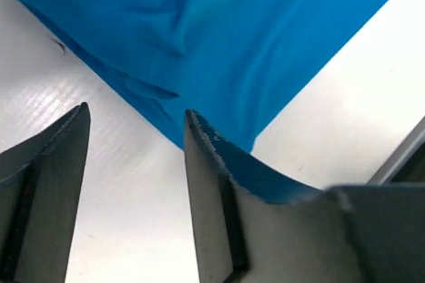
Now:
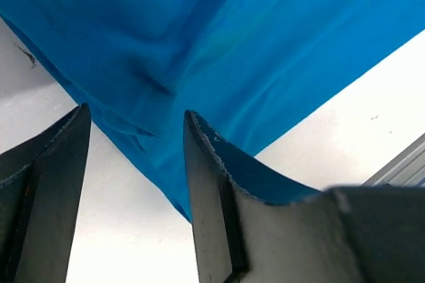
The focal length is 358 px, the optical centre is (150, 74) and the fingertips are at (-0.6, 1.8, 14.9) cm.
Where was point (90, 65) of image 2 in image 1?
[108, 41]
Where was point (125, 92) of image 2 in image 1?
[140, 58]
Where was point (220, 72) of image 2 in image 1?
[222, 33]
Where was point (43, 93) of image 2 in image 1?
[74, 73]
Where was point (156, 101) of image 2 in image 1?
[168, 63]
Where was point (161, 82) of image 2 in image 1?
[169, 46]
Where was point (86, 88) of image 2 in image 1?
[108, 59]
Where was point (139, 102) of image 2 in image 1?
[154, 66]
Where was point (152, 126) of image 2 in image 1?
[169, 86]
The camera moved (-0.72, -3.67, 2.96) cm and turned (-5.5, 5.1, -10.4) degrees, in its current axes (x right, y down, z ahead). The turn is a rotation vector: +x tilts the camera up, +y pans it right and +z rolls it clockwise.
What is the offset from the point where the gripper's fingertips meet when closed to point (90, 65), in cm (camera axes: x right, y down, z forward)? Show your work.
In image 1: (108, 41)
Lens distortion: small
Without the rotation = (108, 41) rotated by (5.5, -5.1, 10.4) degrees = (85, -5)
Parallax in y = -5 - 65 = -70 px
Pixels from centre = -5 - 74 = -79 px
Depth = (focal length × move down - pixels from centre × move ahead) / parallax = (358 × (-3.67) - (-79) × 2.96) / (-70) = (-1313.86 - (-233.84)) / (-70) = -1080.02 / (-70) = 15.4 cm
Right of the camera = (x - centre x) × depth / focal length = (90 - 150) × 15.4 / 358 = -2.6 cm
Down from the camera = (y - centre y) × depth / focal length = (65 - 74) × 15.4 / 358 = -0.4 cm
From the fingertips = (right, down, depth) - fingertips = (-2.6, -0.4, 15.4) - (-0.6, 1.8, 14.9) = (-2.0, -2.2, 0.5) cm
Would closing now pinch that exact spot? no
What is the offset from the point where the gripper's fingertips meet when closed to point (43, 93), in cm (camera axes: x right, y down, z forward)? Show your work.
In image 1: (74, 73)
Lens distortion: small
Without the rotation = (74, 73) rotated by (5.5, -5.1, 10.4) degrees = (44, 21)
Parallax in y = 21 - 93 = -72 px
Pixels from centre = 21 - 74 = -53 px
Depth = (focal length × move down - pixels from centre × move ahead) / parallax = (358 × (-3.67) - (-53) × 2.96) / (-72) = (-1313.86 - (-156.88)) / (-72) = -1156.98 / (-72) = 16.1 cm
Right of the camera = (x - centre x) × depth / focal length = (43 - 150) × 16.1 / 358 = -4.8 cm
Down from the camera = (y - centre y) × depth / focal length = (93 - 74) × 16.1 / 358 = 0.9 cm
From the fingertips = (right, down, depth) - fingertips = (-4.8, 0.9, 16.1) - (-0.6, 1.8, 14.9) = (-4.2, -0.9, 1.2) cm
Would closing now pinch that exact spot? maybe
